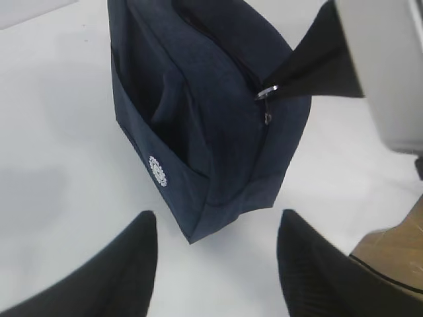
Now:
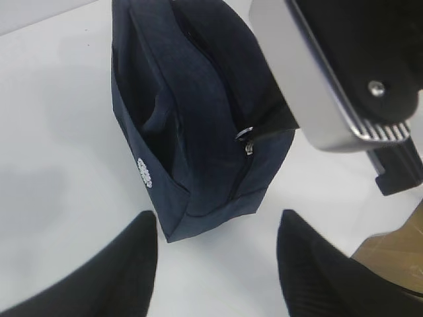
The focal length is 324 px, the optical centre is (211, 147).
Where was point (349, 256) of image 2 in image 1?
[348, 254]
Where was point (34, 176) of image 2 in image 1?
[32, 176]
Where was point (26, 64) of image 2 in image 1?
[23, 63]
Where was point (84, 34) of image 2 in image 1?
[81, 32]
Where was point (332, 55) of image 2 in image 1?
moved
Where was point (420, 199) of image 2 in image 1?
[419, 196]
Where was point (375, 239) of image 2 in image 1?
[374, 235]
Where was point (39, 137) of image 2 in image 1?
[37, 136]
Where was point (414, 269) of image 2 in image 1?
[413, 265]
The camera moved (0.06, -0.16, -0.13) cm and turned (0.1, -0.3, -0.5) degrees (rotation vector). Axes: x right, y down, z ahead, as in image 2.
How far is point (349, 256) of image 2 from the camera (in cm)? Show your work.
In image 1: (348, 254)
Lens distortion: small
Without the rotation = (348, 254) rotated by (-0.1, 0.3, 0.5) degrees = (349, 256)
Parallax in x = 349 - 349 = 0 px, too small to triangulate
Depth by eye ≈ 40.1 cm
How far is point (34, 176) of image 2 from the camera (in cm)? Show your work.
In image 1: (32, 176)
Lens distortion: small
Without the rotation = (32, 176) rotated by (-0.1, 0.3, 0.5) degrees = (34, 175)
Parallax in y = 175 - 176 = -1 px, too small to triangulate
Depth by eye ≈ 40.0 cm
